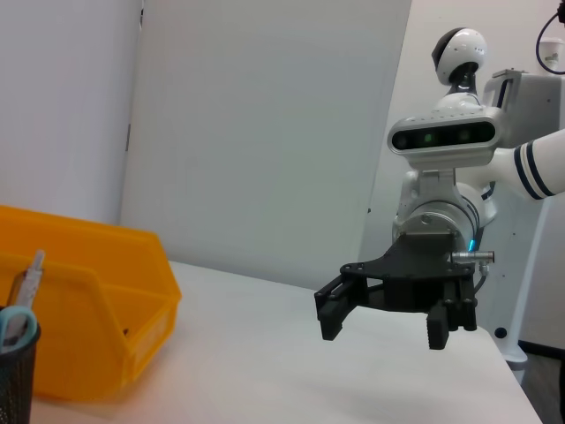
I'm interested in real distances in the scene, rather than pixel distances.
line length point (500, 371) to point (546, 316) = 239 centimetres
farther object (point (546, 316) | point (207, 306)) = point (546, 316)
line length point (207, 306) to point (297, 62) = 38 centimetres
